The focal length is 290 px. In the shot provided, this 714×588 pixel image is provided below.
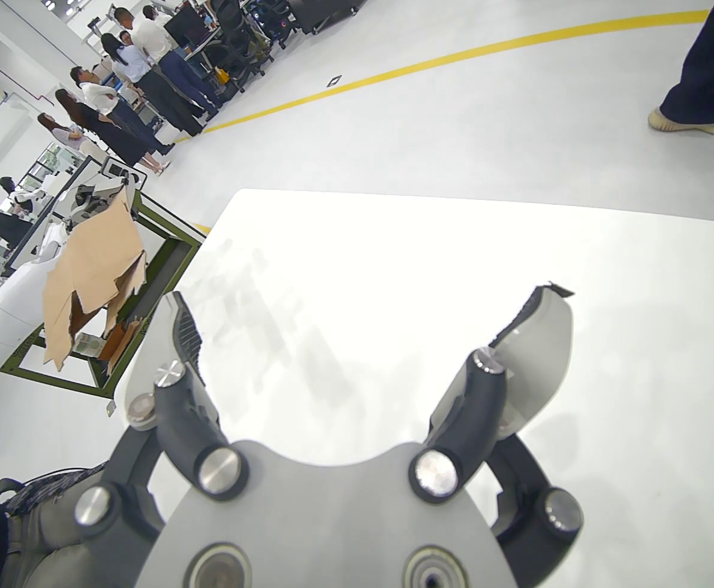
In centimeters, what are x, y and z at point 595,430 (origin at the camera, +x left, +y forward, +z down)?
(-18.7, 22.7, 10.7)

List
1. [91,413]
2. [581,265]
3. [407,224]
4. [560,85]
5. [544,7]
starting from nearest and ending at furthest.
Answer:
[581,265] → [407,224] → [560,85] → [544,7] → [91,413]

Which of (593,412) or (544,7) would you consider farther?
(544,7)

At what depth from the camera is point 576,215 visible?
295 millimetres

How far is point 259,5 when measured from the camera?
2.88 meters

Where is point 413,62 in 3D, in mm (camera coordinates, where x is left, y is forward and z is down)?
(-375, 1752, -1537)

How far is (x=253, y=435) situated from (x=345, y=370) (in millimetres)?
164

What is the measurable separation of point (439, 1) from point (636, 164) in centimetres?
221.6

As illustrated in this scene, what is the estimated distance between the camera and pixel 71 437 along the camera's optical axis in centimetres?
172.9

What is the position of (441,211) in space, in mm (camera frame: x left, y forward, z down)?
(-111, 385, -113)

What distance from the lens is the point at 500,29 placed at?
1.48 m

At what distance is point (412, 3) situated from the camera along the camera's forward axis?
7.209 feet

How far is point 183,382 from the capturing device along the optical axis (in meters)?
0.07

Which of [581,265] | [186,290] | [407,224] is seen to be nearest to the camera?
[581,265]

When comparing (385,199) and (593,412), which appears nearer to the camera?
(593,412)

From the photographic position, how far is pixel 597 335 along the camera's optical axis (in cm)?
25.0

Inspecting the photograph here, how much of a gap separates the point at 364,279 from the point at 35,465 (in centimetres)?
308.1

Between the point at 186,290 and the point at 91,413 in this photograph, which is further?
the point at 91,413

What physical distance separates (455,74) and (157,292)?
189.7cm

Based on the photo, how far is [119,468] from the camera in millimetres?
67

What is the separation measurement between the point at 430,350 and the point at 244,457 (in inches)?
11.06

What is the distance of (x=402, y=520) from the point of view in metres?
0.05

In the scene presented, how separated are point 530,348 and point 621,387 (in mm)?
230
